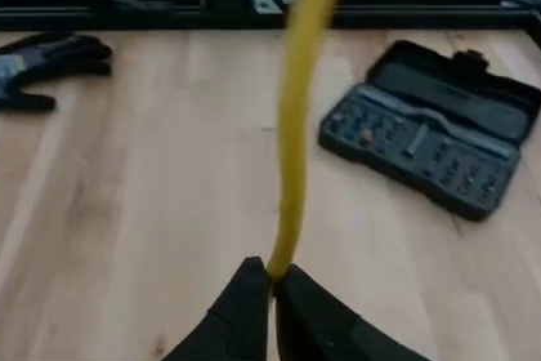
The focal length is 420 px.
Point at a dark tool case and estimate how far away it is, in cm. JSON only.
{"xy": [434, 120], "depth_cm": 36.7}
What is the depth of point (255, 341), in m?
0.065
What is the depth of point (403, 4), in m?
0.517
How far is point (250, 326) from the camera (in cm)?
7.0
